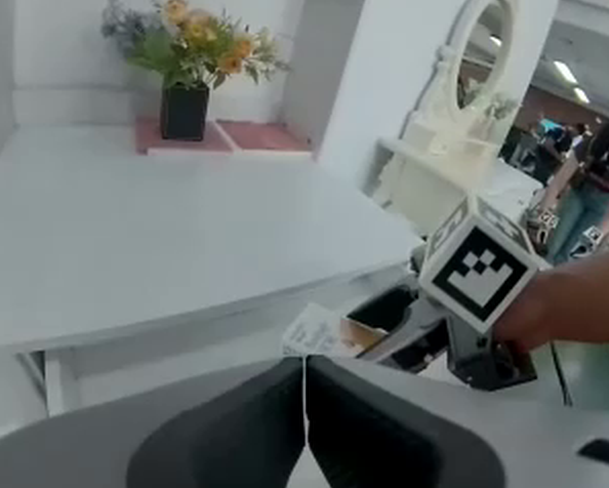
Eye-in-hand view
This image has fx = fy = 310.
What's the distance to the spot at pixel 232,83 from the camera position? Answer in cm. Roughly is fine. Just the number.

75

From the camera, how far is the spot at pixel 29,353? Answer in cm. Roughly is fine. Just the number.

24

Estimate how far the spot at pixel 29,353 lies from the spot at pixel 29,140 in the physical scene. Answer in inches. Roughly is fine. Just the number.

19

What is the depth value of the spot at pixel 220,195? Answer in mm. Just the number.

505

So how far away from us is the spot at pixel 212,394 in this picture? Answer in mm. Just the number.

81

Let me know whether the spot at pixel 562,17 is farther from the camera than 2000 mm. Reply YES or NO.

YES

